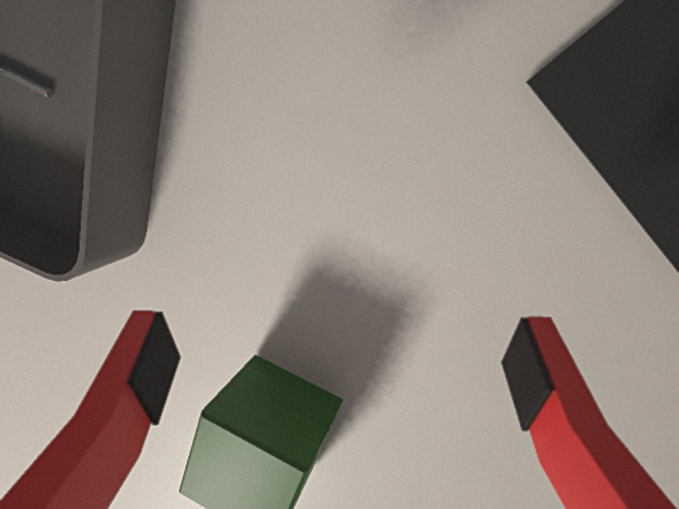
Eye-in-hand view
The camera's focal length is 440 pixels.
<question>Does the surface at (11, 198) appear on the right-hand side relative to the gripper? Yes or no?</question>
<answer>No.</answer>
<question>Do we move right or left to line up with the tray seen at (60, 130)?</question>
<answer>Left.</answer>
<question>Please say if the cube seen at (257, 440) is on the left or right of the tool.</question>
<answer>Left.</answer>
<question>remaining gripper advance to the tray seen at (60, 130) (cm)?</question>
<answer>11.2 cm.</answer>
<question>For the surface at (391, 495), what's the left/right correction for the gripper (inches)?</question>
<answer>Right: 0.9 in.</answer>
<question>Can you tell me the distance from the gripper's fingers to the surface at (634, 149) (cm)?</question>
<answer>10.7 cm.</answer>
